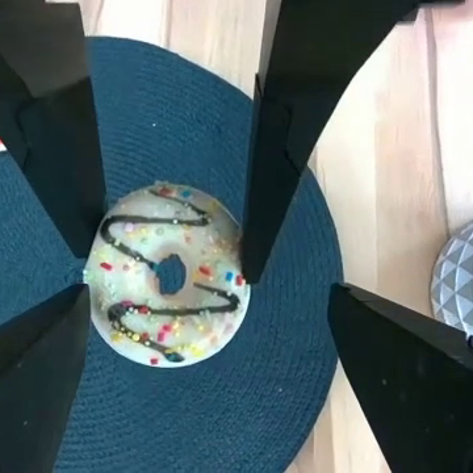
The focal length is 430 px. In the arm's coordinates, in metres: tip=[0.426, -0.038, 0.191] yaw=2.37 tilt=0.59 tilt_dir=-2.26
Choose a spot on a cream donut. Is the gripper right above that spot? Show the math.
Cream donut: at (168, 330)
Where the gripper would land: (219, 307)
Gap right in the picture ≈ -0.014 m
Gap up in the picture ≈ -0.006 m
Picture right, in the arm's axes = (cos(yaw), sin(yaw)) = (cos(2.37), sin(2.37)) = (-0.717, 0.697)
Picture up, in the arm's axes = (-sin(yaw), cos(yaw)) = (-0.697, -0.717)
Move = gap right * picture right + gap up * picture up = -0.014 * (-0.717, 0.697) + (-0.006) * (-0.697, -0.717) = (0.014, -0.005) m
New position = tip + move = (0.426, -0.038) + (0.014, -0.005) = (0.440, -0.043) m
Length of the move = sqrt(0.014^2 + (-0.005)^2) = 0.015 m
Lined up (within 0.02 m)? 0.015 < 0.02, so yes
